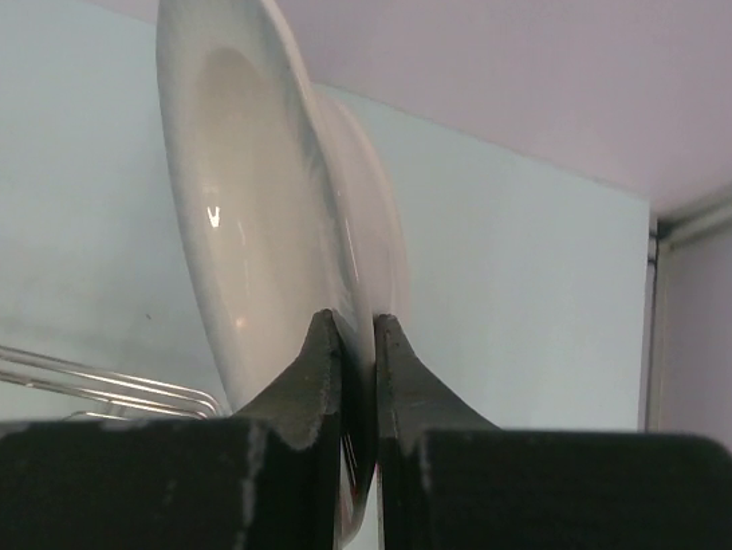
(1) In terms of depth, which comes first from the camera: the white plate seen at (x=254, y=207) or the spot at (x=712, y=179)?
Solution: Should be the white plate seen at (x=254, y=207).
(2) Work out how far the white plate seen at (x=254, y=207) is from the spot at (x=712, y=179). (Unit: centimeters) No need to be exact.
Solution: Roughly 42 centimetres.
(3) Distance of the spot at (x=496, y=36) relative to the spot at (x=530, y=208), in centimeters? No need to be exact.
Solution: Roughly 18 centimetres in a straight line.
